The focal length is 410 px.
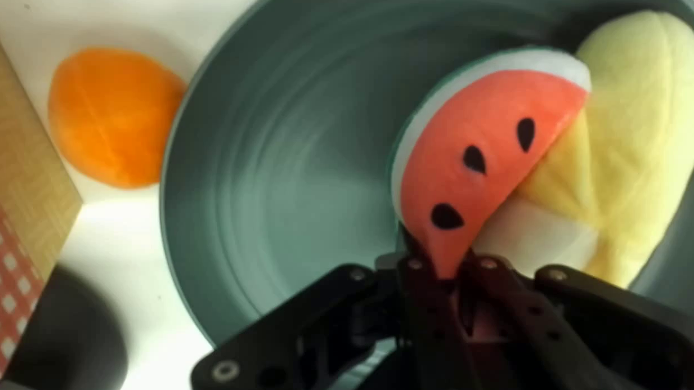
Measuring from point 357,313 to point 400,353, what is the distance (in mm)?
26

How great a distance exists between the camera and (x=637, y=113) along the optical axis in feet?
0.476

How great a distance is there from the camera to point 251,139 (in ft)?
0.621

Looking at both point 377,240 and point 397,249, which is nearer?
point 397,249

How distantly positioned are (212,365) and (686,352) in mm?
104

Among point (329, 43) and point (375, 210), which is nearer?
point (329, 43)

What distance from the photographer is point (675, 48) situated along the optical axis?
0.481ft

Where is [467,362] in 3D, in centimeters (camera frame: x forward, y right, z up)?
(7.8, 2.3, -3.2)

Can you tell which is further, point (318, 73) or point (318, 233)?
point (318, 233)

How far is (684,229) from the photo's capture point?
19.0 cm

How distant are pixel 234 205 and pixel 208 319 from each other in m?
0.061

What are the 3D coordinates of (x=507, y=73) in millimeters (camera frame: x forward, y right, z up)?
(139, 54, 41)

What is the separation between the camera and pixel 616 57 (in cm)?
15.2

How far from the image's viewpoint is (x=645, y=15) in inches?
5.99

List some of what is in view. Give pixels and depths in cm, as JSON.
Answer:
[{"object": "banana plushie", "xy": [643, 123], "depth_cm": 14.4}, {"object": "orange fruit toy", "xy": [115, 116], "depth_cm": 15.6}, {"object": "watermelon plushie", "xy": [481, 142], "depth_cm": 13.7}]

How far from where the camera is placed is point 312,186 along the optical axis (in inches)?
8.08

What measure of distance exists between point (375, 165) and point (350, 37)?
0.060m

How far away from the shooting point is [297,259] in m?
0.224
